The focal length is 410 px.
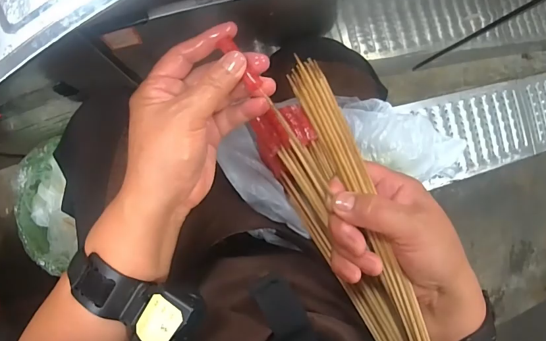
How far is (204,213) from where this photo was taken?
360mm

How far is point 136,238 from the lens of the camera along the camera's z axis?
24.8 cm

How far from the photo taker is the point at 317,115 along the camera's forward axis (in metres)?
0.28

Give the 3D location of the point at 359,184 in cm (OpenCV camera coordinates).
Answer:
(5.8, 0.9, 27.1)

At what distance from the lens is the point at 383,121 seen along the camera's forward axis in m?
0.37

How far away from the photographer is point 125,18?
308mm

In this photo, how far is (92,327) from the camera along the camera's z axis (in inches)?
9.81

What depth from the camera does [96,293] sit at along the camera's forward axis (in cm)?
24.2

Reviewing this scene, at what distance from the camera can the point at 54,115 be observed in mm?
654

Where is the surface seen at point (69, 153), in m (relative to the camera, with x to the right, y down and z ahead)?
(-0.272, -0.025, 0.498)

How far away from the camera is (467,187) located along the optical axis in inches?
43.48

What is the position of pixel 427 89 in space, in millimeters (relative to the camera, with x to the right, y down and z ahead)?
(444, -230, 1084)

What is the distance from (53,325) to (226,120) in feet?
0.65
